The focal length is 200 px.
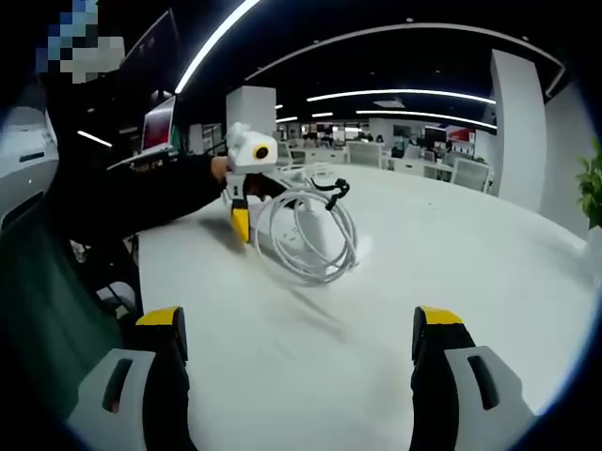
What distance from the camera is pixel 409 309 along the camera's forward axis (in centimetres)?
15.2

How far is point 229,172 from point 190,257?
0.537 feet

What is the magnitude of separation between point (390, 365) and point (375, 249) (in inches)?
7.23

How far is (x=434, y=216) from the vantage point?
0.389 meters

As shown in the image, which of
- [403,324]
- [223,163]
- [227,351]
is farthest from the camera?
[223,163]

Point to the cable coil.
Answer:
(305, 240)

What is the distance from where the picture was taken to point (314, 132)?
199.09 inches

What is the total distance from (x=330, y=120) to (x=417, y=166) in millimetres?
3628

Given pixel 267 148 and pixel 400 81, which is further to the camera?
pixel 400 81

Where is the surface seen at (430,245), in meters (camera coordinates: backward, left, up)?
(-0.279, -0.219, -0.035)

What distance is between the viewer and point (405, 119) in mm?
4197

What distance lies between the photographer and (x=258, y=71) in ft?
11.035

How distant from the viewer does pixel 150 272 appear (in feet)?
0.602

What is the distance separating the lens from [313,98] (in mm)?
4611

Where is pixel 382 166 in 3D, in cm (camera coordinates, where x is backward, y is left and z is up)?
(-234.0, -107.5, 74.8)

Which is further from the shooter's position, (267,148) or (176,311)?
(267,148)

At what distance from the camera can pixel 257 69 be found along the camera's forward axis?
10.839 ft

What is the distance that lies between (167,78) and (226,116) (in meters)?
2.271
